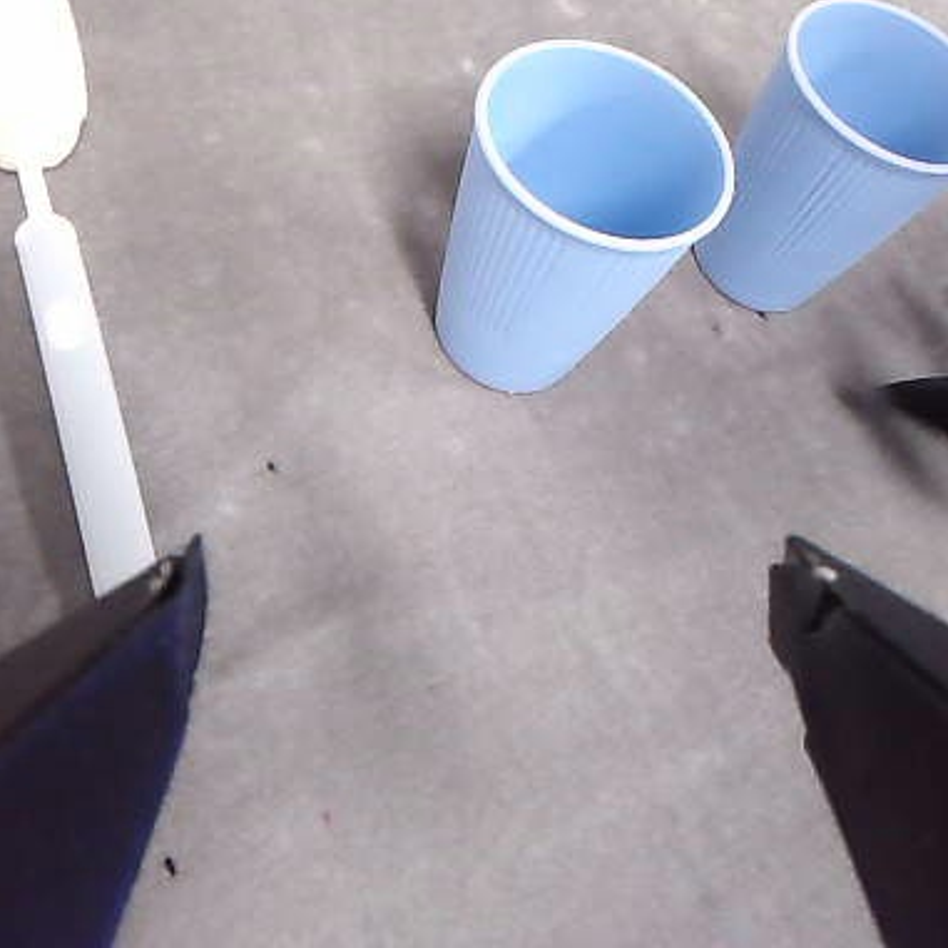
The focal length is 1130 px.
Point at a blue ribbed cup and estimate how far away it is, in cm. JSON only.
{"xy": [598, 170], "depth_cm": 39.9}
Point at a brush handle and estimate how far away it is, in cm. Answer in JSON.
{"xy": [100, 464], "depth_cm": 33.7}
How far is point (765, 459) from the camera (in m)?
0.433
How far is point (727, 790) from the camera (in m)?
0.356
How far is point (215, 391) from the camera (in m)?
0.382
